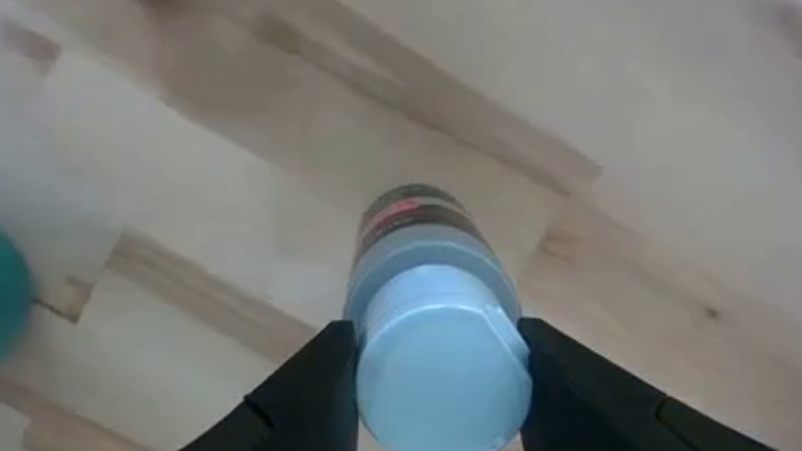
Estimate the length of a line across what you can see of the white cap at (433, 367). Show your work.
Actual span ≈ 2.4 cm
Opposite edges: (359, 367), (525, 367)
Span in pixels = 525 - 359 = 166 px
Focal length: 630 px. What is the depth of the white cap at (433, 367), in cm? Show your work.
Depth = focal length * actual span / span in pixels = 630 * 2.4 / 166 = 9.1 cm
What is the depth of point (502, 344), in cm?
9.1
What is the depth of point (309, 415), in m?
0.072
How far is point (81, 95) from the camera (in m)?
0.211
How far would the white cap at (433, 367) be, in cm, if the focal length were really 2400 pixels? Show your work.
Depth = focal length * actual span / span in pixels = 2400 * 2.4 / 166 = 34.7 cm
